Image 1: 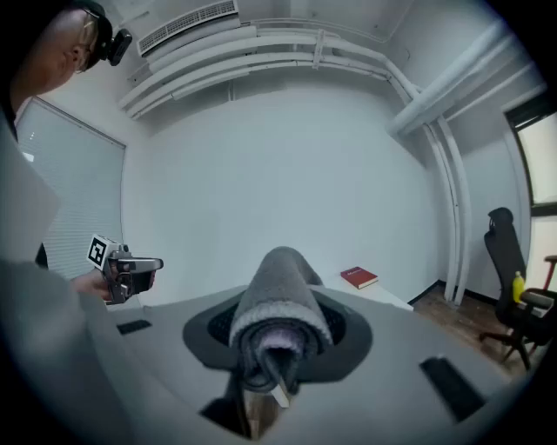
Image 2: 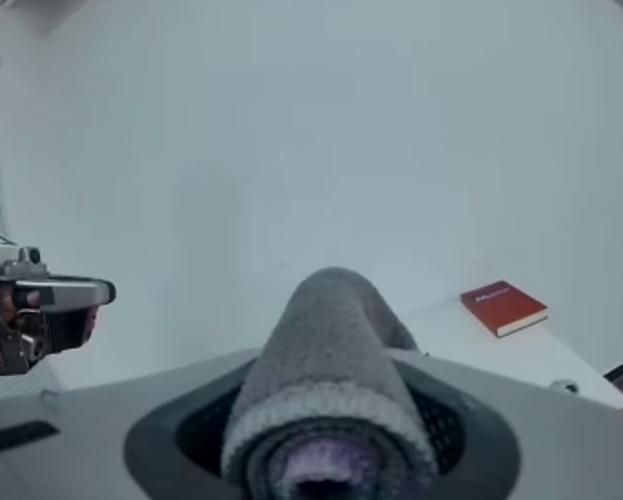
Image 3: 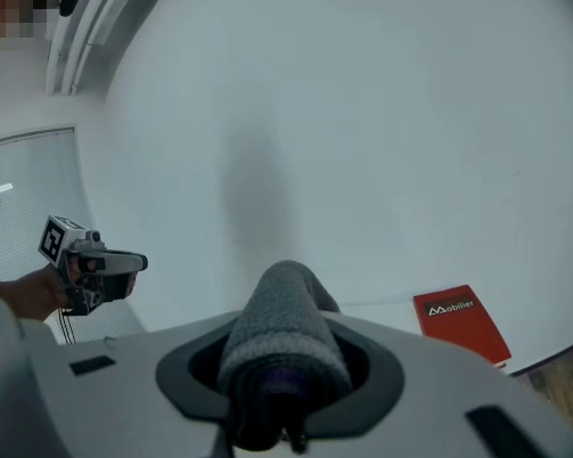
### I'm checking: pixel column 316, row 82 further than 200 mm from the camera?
yes

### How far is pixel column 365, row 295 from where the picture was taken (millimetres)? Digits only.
498

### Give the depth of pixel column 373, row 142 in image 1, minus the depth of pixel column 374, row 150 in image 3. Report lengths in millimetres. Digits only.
635

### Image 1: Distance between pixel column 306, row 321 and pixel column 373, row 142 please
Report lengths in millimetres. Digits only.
1540

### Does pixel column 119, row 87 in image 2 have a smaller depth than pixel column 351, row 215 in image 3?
no

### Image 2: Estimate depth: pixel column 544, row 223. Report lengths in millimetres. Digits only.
780

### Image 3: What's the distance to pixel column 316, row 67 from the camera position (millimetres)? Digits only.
341

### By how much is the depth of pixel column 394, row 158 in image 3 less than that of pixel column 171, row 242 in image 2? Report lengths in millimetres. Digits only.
667

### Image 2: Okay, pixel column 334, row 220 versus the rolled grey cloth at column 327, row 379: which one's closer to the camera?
rolled grey cloth at column 327, row 379

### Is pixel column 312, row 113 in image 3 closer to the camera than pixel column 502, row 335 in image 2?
yes

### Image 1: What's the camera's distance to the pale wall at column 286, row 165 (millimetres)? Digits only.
1001

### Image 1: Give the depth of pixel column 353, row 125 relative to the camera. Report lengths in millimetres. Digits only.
1004

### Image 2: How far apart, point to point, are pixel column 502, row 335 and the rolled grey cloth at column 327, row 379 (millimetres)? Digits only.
792

